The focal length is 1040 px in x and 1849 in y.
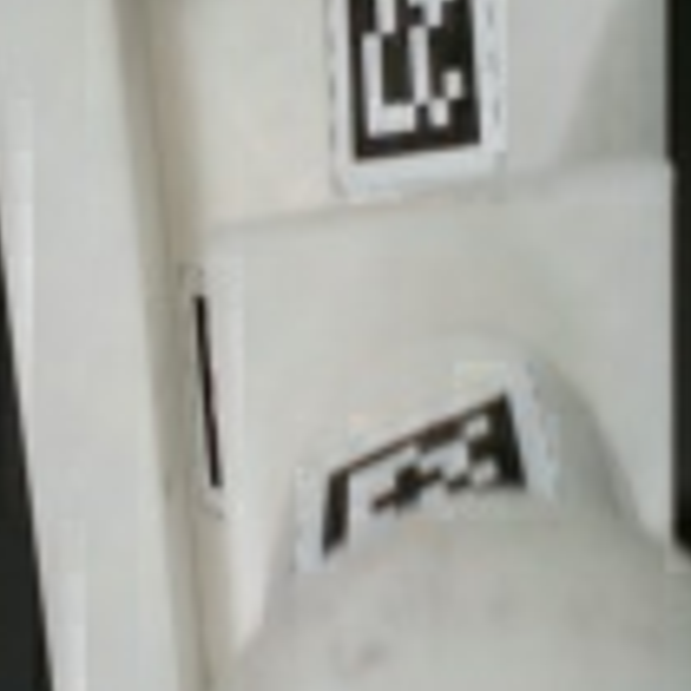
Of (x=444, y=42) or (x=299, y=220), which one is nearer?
(x=299, y=220)

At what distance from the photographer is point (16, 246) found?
6.04 inches

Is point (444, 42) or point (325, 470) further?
point (444, 42)

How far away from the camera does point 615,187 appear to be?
0.120m

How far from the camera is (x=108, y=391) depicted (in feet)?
0.518

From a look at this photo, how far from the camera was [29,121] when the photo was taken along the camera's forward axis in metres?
0.150

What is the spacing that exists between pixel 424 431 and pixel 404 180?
0.050 m

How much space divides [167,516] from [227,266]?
0.157ft

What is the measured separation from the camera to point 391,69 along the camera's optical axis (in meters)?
0.162

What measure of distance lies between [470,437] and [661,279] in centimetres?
2.9

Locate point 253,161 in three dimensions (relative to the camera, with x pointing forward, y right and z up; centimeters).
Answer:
(16.7, -1.5, 1.7)

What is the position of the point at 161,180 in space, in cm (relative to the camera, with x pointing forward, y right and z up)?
(16.9, -3.0, 1.5)

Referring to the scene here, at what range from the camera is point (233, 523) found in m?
0.127

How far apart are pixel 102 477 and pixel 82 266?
0.019m

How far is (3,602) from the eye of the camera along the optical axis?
19.9cm

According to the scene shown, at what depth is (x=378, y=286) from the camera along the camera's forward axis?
12.3 centimetres

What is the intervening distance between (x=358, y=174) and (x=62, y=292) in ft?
0.149

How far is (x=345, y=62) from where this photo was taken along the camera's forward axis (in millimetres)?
163

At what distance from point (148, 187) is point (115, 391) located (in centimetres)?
1.8

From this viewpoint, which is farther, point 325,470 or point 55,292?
point 55,292

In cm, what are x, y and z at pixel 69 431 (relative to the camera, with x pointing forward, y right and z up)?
(15.9, -4.2, -0.7)
